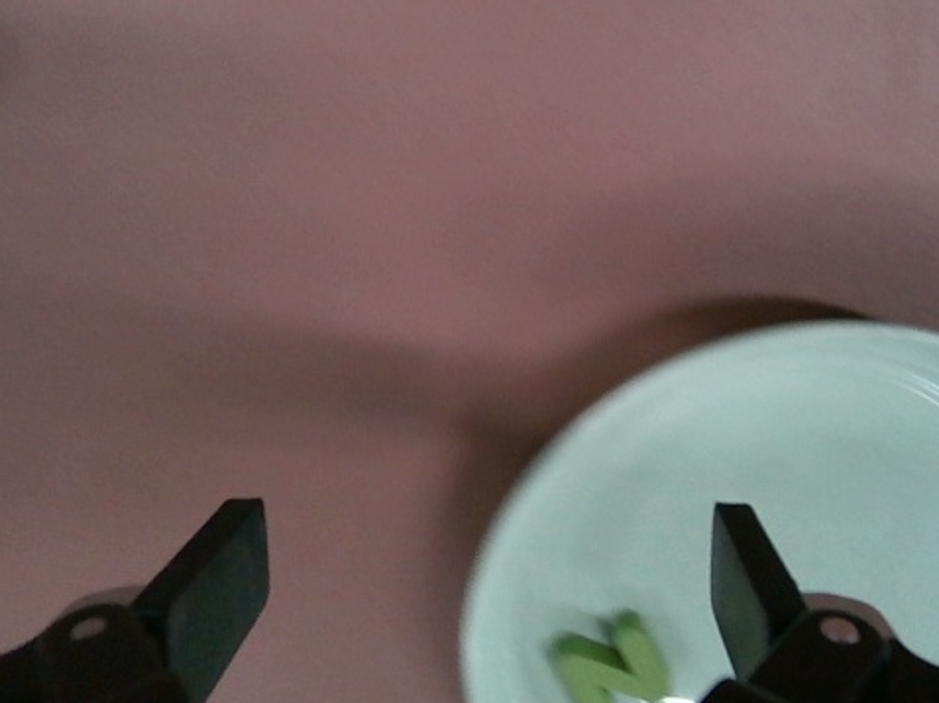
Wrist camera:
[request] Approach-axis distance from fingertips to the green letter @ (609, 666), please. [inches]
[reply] It's 2.6 inches.
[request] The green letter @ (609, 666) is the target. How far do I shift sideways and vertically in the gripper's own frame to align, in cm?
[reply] Move 3.3 centimetres to the right and 7.2 centimetres down.
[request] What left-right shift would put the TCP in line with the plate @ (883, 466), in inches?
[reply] Maybe 4.5 inches to the right.
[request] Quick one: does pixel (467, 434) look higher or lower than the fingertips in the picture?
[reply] In the picture, pixel (467, 434) appears higher than the fingertips.
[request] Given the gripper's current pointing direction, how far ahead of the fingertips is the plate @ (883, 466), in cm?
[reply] About 6.6 centimetres, forward only.
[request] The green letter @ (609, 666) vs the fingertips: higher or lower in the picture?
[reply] The green letter @ (609, 666) is lower in the picture.
